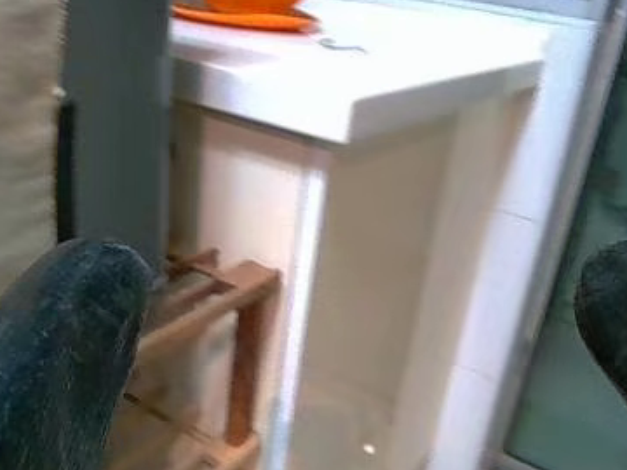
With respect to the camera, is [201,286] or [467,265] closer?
[201,286]

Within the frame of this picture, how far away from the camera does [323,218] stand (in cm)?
59.2

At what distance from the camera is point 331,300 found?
0.664 meters

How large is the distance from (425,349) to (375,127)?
492mm

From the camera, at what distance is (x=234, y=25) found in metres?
0.835

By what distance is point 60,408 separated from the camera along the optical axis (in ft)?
0.232

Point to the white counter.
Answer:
(363, 72)

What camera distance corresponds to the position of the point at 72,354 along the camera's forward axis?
0.074 m

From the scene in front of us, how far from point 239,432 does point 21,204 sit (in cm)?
37.4

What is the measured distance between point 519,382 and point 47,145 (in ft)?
3.512

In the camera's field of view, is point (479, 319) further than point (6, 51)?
Yes

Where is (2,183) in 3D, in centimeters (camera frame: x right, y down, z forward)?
(-15.5, -2.5, 35.1)

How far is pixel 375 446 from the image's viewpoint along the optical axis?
0.938 meters

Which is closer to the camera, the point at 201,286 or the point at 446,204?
the point at 201,286

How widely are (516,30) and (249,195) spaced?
1.840ft

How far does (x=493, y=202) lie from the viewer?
1.045 meters

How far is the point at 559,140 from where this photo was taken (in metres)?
0.991

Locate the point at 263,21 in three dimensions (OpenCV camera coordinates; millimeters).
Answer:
(-59, -260, 857)
